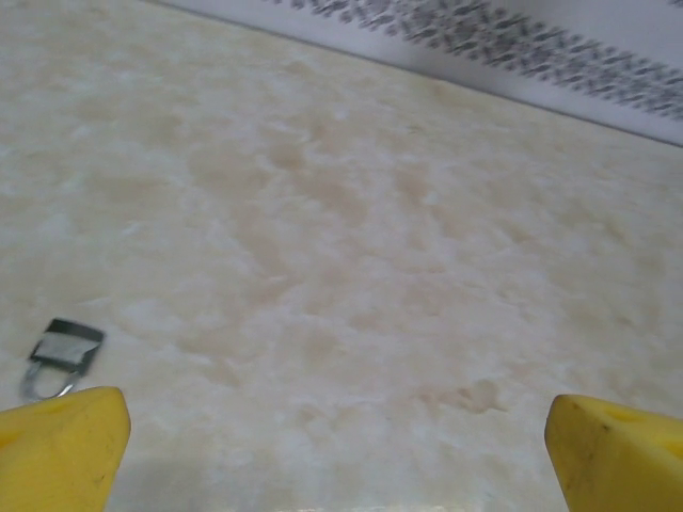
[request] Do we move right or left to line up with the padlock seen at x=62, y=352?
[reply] left
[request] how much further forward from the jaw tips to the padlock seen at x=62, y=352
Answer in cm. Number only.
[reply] 13.1
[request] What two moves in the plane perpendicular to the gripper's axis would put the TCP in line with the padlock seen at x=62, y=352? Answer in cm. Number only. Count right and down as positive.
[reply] (-16.7, 8.9)
